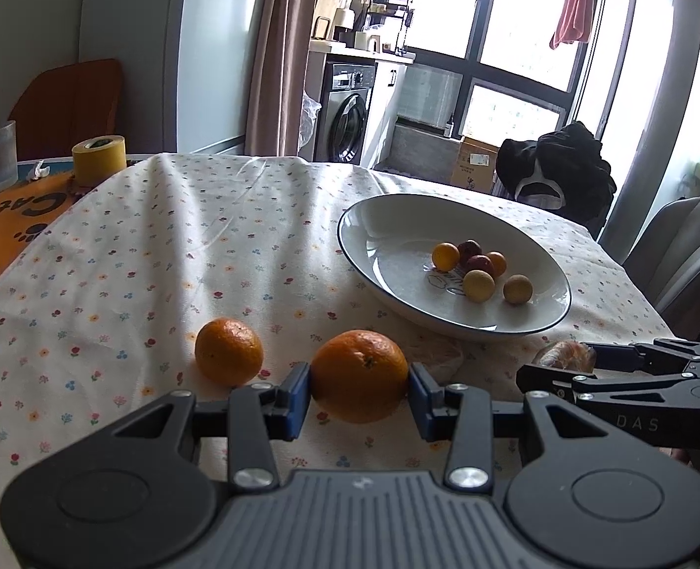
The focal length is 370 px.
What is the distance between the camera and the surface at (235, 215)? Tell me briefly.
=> The estimated depth of the surface at (235, 215) from the camera is 362mm.
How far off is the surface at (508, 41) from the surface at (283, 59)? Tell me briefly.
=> A straight line from the surface at (283, 59) to the surface at (508, 41) would be 2000mm long.
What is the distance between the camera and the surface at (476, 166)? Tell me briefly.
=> Along the camera's viewing axis, the surface at (476, 166) is 2298mm out.
